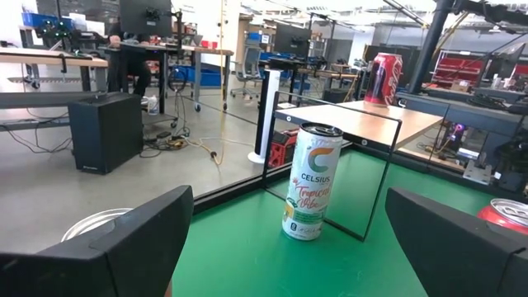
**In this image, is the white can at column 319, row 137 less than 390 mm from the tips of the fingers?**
Yes.

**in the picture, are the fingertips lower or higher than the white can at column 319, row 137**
Lower.

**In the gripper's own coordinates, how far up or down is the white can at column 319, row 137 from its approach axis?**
Down 36 mm.

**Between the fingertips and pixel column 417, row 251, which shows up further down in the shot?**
Pixel column 417, row 251.

